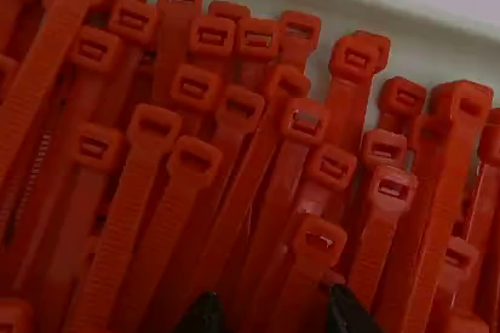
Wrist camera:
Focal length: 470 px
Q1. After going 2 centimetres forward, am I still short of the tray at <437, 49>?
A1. yes

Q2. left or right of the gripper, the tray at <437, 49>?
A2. It's right for the tray at <437, 49>.

